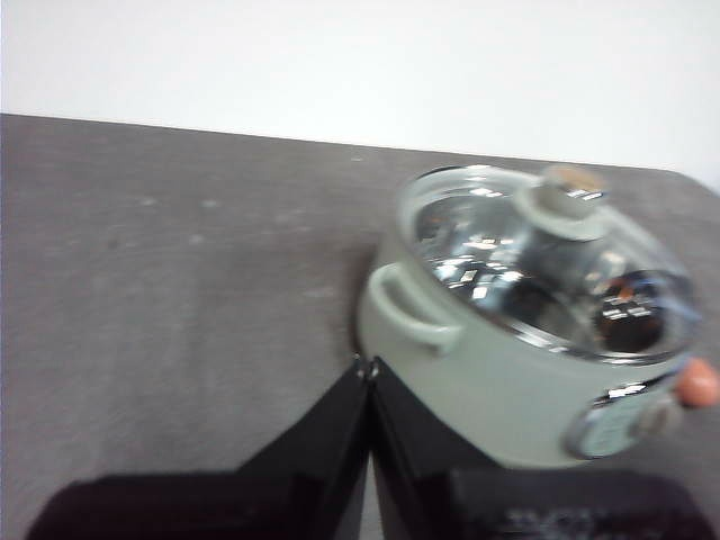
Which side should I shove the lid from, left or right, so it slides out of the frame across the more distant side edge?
Right.

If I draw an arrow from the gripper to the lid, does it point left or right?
Right.

